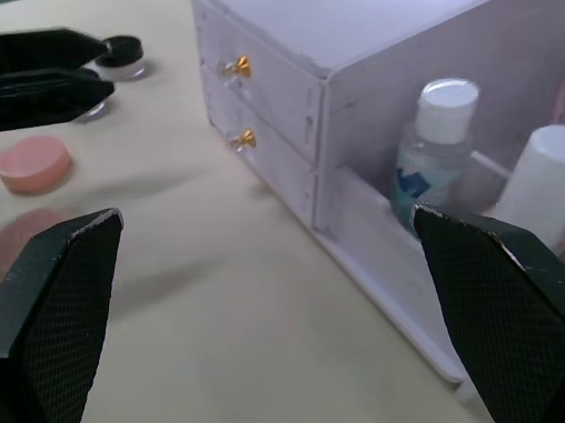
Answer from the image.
Query: The pink compact: how wide? A rough figure will do.
Result: Something like 5 centimeters.
Query: Please compute the straight-line distance between the pink compact and the black jar. A rough figure will do.
Result: Roughly 16 centimeters.
Query: Report the depth value at the pink compact. A rough figure will do.
Result: The camera is 32 centimeters from the pink compact.
Query: I want to know how far the black jar is from the camera. A rough figure will do.
Result: 43 centimeters or so.
